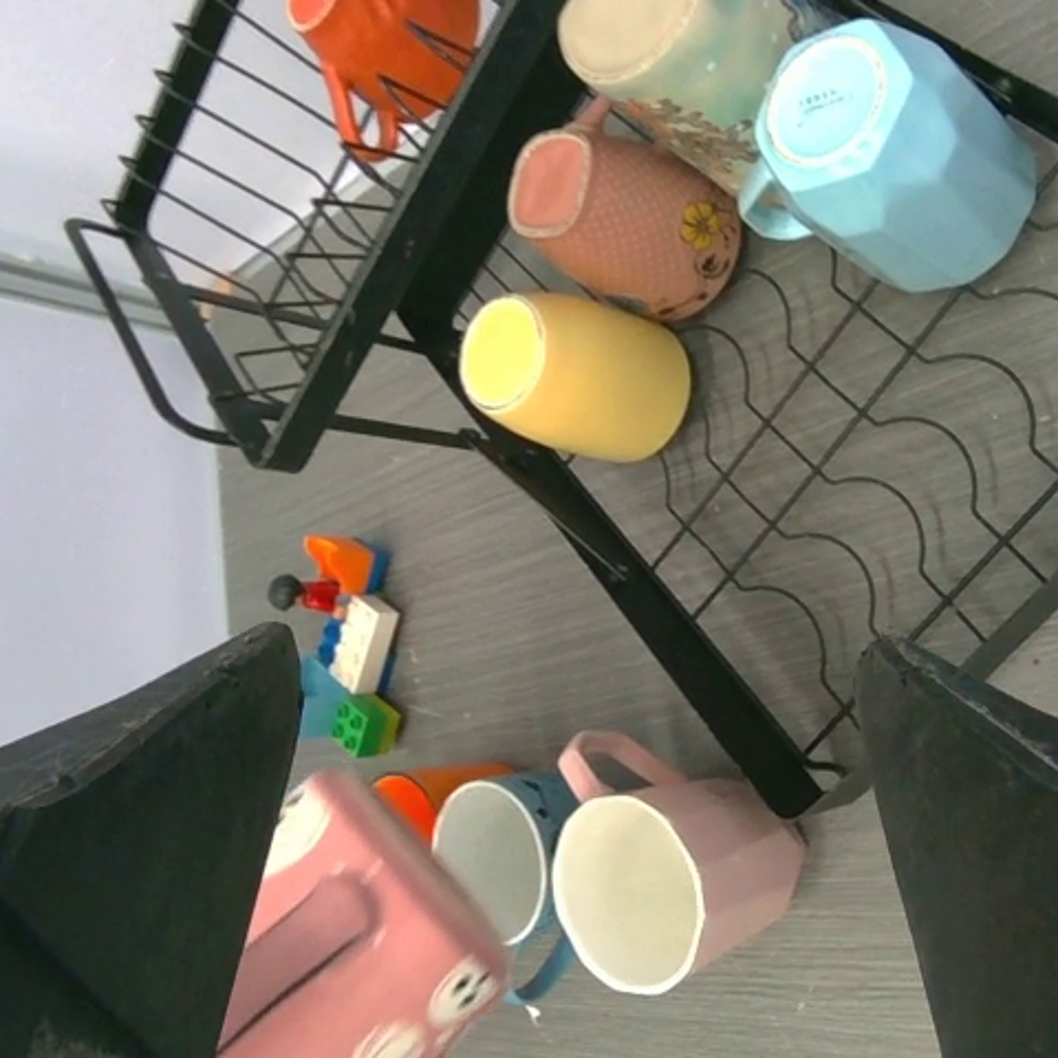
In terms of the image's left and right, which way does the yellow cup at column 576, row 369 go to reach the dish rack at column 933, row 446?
right
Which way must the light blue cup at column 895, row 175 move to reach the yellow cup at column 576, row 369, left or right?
left
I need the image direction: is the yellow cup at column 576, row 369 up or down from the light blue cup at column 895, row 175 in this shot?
down
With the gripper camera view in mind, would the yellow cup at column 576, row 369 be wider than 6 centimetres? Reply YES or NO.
YES
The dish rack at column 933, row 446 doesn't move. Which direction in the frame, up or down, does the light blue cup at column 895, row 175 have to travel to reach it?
down
